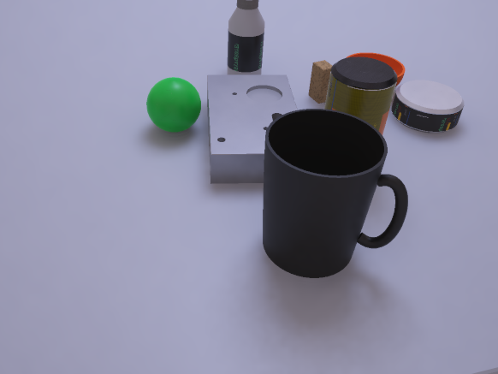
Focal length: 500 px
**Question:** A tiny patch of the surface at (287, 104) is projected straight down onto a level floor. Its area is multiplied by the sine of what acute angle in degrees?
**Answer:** 90

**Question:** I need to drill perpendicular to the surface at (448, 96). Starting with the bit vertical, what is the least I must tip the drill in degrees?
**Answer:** 0

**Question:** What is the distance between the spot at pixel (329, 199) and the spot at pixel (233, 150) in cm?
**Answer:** 17

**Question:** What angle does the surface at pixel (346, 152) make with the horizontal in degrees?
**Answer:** 87

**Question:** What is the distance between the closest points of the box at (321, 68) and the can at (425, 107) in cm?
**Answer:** 8

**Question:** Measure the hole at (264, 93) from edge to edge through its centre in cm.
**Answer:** 5

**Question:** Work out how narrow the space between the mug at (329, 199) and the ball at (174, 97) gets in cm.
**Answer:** 16

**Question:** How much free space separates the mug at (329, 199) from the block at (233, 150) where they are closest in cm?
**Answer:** 5

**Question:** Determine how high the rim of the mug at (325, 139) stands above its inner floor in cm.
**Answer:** 11

